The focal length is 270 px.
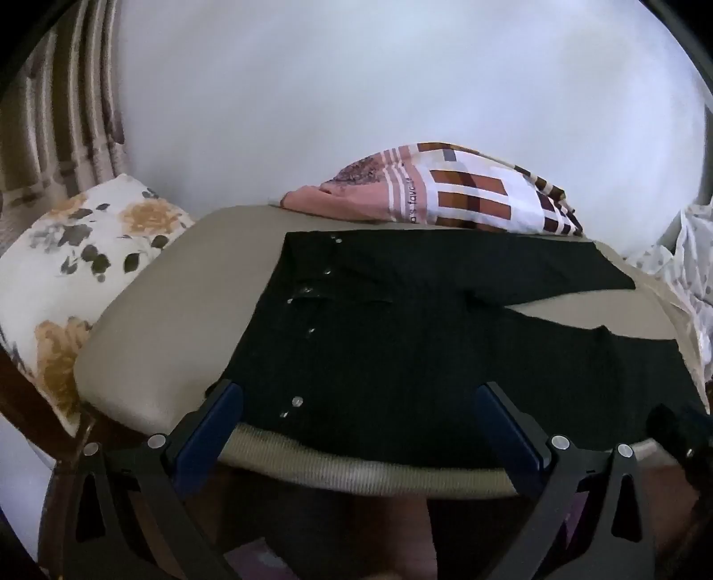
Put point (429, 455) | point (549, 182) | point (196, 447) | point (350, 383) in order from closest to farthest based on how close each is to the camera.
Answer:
1. point (196, 447)
2. point (429, 455)
3. point (350, 383)
4. point (549, 182)

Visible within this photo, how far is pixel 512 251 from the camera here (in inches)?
17.57

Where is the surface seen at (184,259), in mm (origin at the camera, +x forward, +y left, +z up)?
(489, 361, 88)

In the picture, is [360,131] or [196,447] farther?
[360,131]

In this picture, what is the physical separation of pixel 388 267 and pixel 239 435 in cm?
29.1

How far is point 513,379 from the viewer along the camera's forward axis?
249 mm

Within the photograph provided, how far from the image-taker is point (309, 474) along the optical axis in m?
0.202

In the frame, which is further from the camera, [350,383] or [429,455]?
[350,383]

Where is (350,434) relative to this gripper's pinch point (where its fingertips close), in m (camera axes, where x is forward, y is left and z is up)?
(0.090, 0.006, -0.082)

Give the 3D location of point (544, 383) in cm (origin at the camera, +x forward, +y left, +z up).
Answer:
(24.1, -20.6, -9.0)

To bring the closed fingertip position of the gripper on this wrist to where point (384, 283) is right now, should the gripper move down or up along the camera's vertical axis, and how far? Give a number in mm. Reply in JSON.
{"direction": "up", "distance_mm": 59}

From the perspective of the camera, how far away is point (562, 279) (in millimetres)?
400

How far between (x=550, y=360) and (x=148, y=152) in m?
1.242

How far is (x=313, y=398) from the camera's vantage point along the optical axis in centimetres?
24.2

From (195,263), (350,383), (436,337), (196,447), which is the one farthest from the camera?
(195,263)

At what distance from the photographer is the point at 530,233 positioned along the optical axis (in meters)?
0.529

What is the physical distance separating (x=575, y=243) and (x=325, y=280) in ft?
1.976

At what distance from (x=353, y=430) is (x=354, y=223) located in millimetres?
450

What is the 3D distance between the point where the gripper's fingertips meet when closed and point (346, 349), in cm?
14.9

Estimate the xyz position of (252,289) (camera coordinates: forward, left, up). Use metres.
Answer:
(0.404, 0.163, 0.018)

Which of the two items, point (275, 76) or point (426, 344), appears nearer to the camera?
point (426, 344)

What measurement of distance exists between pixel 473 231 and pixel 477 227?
43mm

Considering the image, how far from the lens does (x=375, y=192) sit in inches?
20.80

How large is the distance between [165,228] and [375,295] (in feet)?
1.876

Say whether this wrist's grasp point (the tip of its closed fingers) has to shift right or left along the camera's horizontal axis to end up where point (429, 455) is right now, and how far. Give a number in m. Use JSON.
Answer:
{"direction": "right", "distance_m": 0.063}

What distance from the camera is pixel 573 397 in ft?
0.730

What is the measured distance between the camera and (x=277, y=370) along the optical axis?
264 mm
